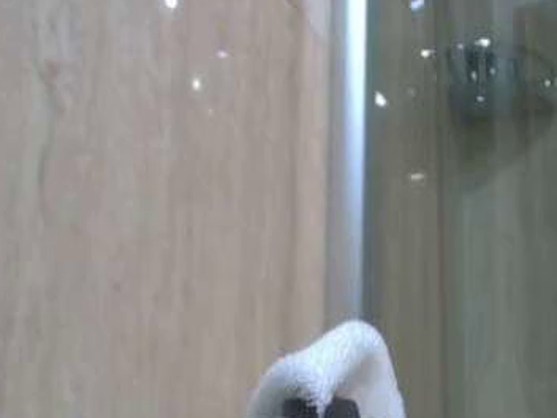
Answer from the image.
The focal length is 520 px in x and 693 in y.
In camera coordinates, pixel x=318, y=195 has a depth of forty-nine centimetres.
From the viewpoint of this photo, pixel x=429, y=344 is fifty centimetres away.
Measured point to point, pixel x=109, y=62 and pixel x=152, y=233 are eight centimetres apart.
